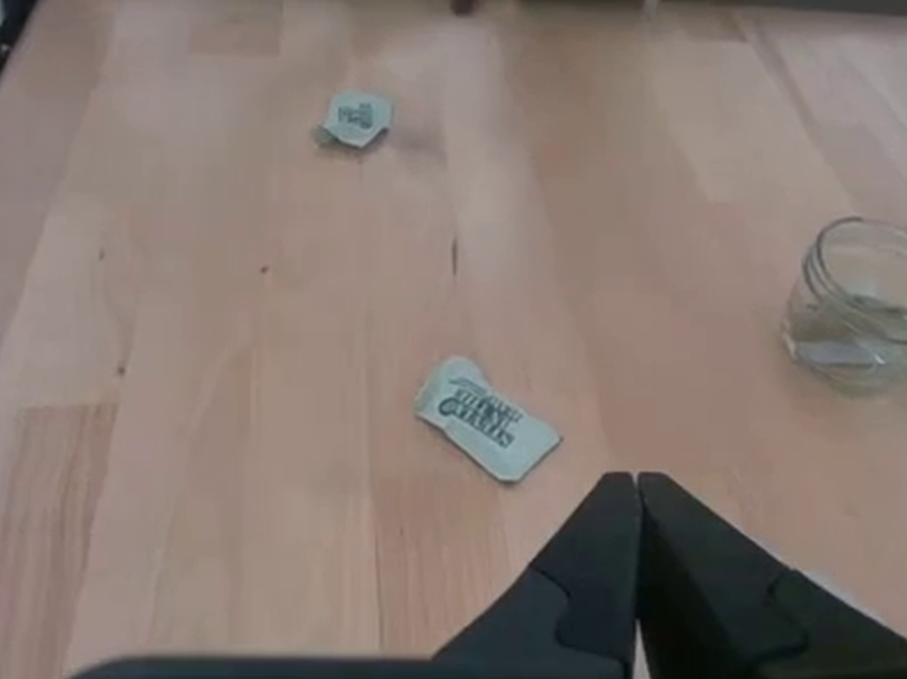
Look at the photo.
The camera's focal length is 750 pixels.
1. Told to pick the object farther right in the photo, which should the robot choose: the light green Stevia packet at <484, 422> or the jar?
the jar
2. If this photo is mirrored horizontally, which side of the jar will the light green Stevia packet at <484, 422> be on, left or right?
right
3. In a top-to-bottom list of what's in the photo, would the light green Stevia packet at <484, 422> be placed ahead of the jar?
no
